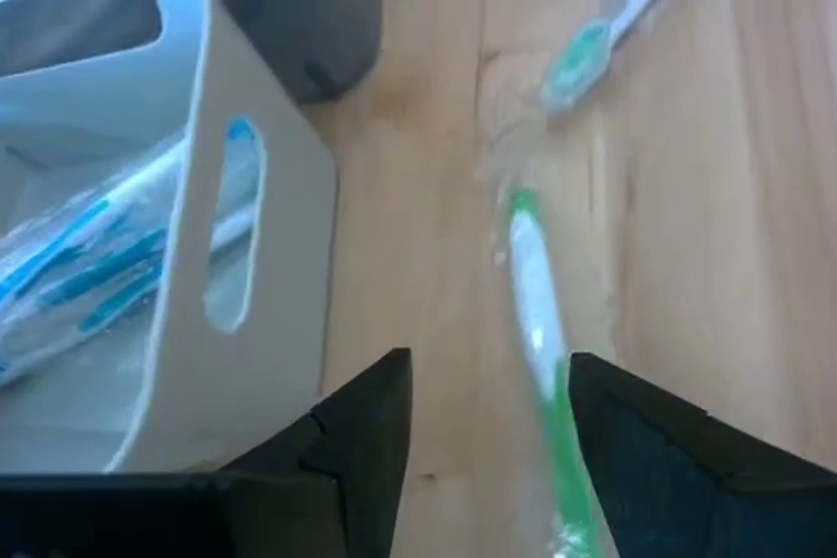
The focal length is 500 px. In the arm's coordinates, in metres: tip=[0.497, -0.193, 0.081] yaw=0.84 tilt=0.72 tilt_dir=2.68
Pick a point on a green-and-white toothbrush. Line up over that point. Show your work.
Green-and-white toothbrush: pixel (543, 357)
Spot straight below the gripper: (517, 398)
Error right in the image ≈ 0.008 m
Error up in the image ≈ 0.013 m
Image right, in the arm's axes = (cos(yaw), sin(yaw)) = (cos(0.84), sin(0.84)) = (0.667, 0.745)
Image up, in the arm's axes = (-sin(yaw), cos(yaw)) = (-0.745, 0.667)
Move = error right * image right + error up * image up = 0.008 * (0.667, 0.745) + 0.013 * (-0.745, 0.667) = (-0.004, 0.015) m
Goal = tip + move = (0.497, -0.193) + (-0.004, 0.015) = (0.493, -0.178) m
Distance to move = sqrt((-0.004)^2 + 0.015^2) = 0.016 m
Lined up already (within 0.02 m)? 0.016 < 0.02, so yes
